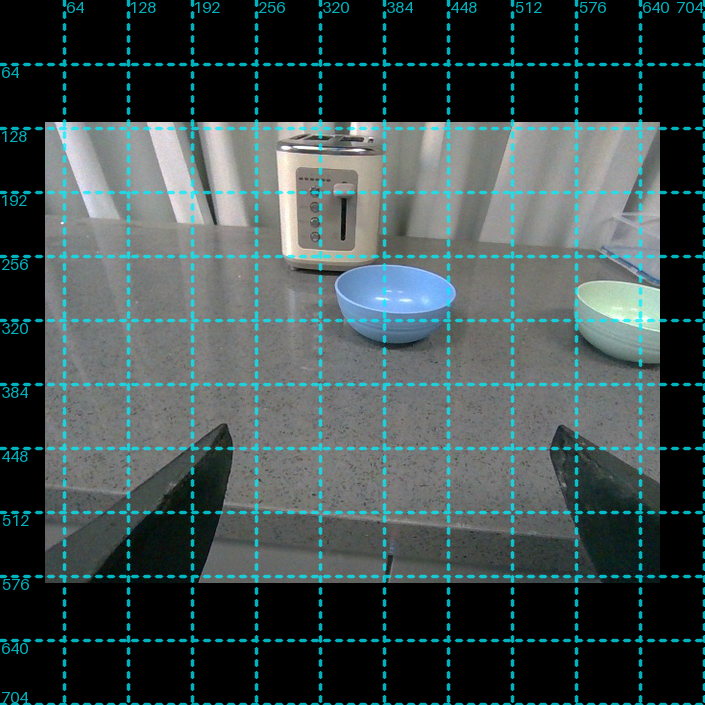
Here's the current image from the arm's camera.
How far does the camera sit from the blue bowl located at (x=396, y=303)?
494 mm
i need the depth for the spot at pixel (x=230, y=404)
334 mm
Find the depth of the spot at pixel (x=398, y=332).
391 mm
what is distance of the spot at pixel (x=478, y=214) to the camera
781 mm
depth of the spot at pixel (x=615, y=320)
386 mm
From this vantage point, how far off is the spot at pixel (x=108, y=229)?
800 mm
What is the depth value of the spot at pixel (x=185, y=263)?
636 mm
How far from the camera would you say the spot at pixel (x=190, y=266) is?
628 mm
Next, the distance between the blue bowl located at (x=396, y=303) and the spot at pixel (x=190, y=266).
358 mm
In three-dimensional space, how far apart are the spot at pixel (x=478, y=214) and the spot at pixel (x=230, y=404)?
666 mm
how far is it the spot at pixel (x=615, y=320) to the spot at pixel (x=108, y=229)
913 mm
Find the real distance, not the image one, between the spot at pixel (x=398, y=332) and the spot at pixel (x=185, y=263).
427 mm
